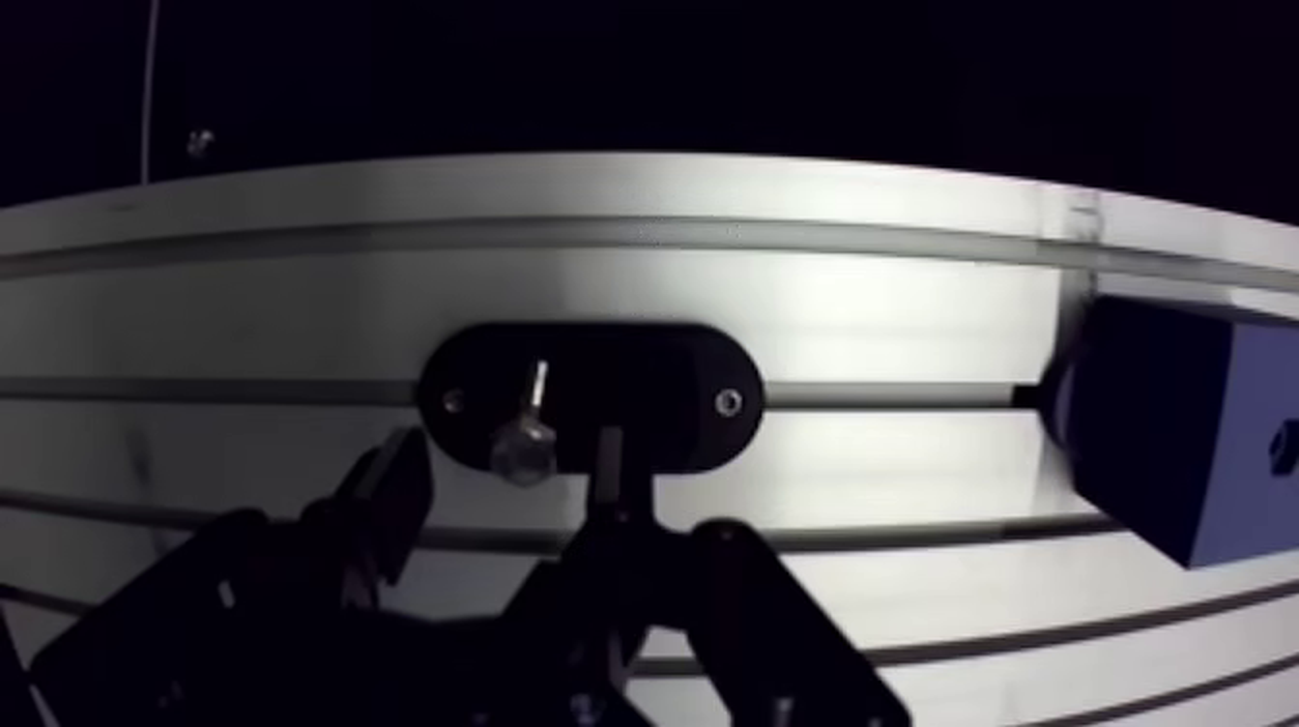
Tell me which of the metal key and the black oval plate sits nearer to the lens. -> The metal key.
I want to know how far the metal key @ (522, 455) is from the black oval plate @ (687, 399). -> 0.058 meters.
